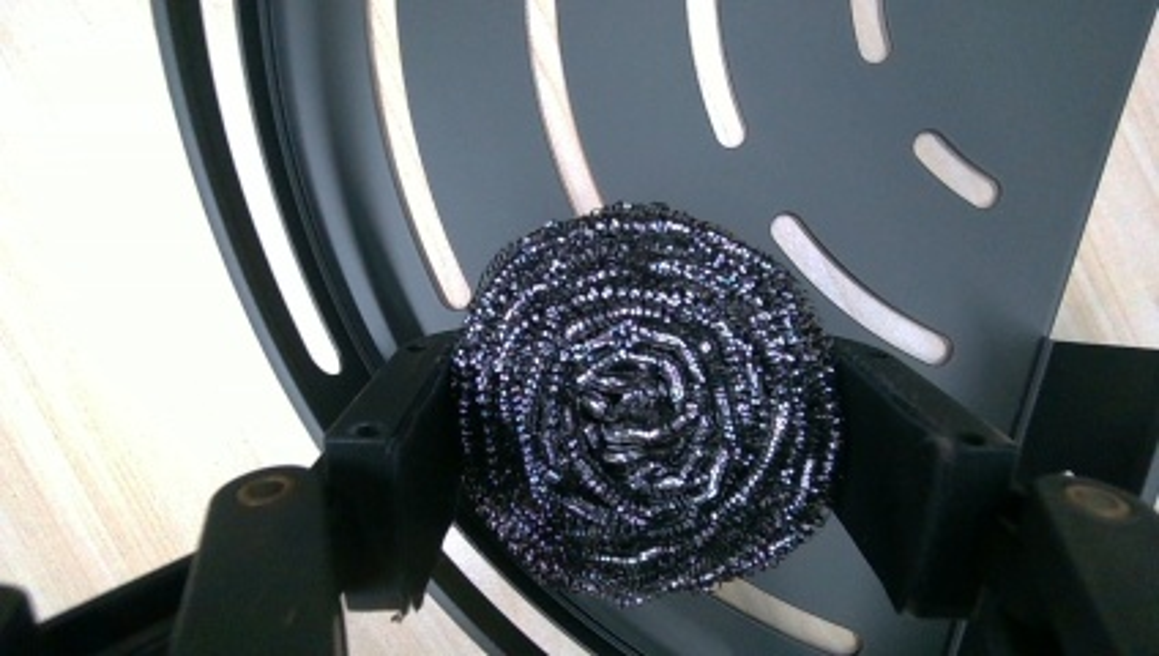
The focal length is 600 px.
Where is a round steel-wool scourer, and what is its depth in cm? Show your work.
Position in the image: (649, 416)
Edge pixels: (615, 205), (673, 589)
Size in the image = √((673 − 615)² + (589 − 205)²) = 388 px
Physical size ≈ 5.5 cm
Depth = focal length × physical size / size in the image = 600 × 5.5 / 388 = 8.5 cm
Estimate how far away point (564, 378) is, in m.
0.08
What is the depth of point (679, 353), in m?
0.08
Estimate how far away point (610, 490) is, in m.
0.08
